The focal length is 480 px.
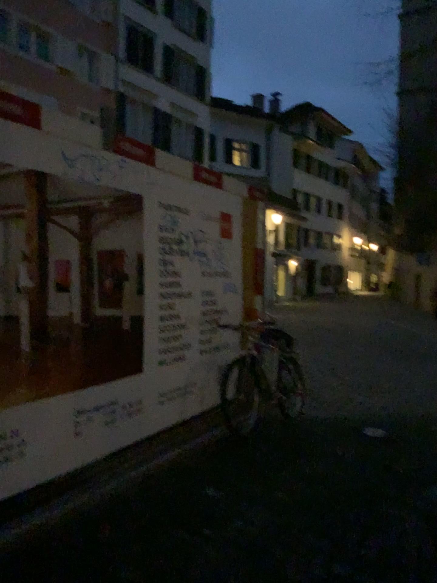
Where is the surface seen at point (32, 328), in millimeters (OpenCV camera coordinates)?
(-1023, 236, 2656)

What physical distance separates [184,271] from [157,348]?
0.70 meters

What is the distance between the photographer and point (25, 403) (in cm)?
263

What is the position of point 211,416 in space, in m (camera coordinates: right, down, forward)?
(-0.05, 1.19, 4.37)

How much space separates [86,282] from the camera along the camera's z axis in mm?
3006

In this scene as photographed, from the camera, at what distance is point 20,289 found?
257cm

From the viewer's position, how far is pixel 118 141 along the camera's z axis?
3.37 metres

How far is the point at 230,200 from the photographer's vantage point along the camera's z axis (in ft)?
14.7

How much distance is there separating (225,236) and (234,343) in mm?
1029

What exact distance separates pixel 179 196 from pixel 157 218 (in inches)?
13.1

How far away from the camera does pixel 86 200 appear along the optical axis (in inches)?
120

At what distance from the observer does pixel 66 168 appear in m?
2.86

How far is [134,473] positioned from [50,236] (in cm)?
162

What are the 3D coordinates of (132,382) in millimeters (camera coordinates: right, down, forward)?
(-600, 683, 3383)

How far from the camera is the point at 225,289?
4.48m

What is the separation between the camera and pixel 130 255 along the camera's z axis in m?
3.35
